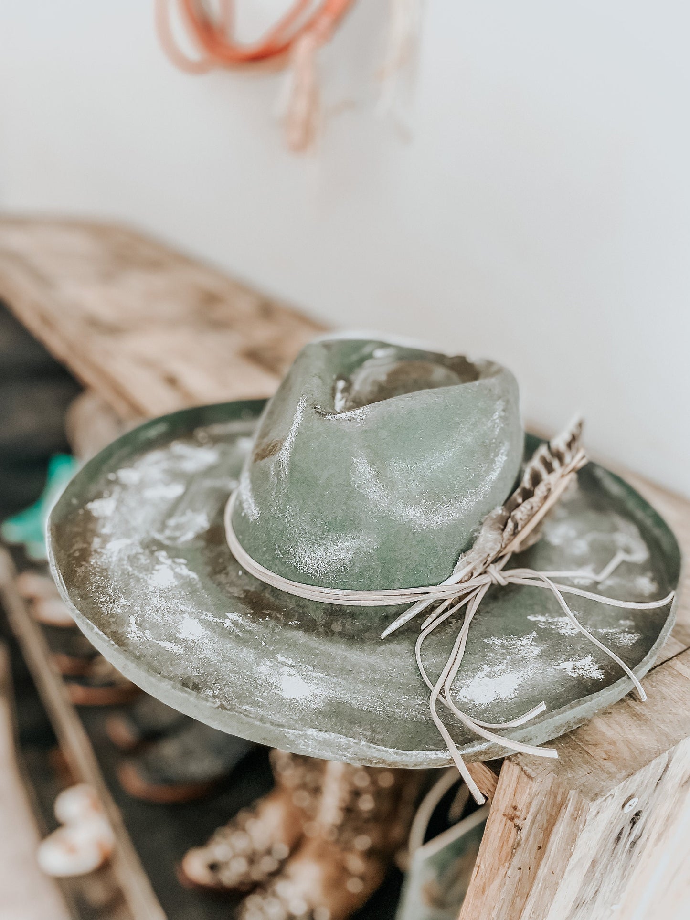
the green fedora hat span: 36.5 centimetres
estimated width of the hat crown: 18.3 centimetres
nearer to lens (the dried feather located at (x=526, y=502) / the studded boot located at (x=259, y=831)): The dried feather
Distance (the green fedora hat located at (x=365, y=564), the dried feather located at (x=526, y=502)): 10.9 centimetres
